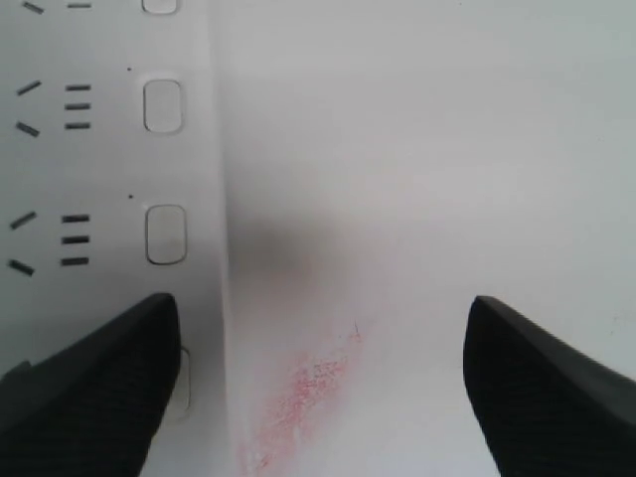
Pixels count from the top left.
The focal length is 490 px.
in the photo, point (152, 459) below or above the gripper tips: below
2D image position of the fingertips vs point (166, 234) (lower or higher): lower
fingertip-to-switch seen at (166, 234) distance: 62 millimeters
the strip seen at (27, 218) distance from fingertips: 95 millimeters
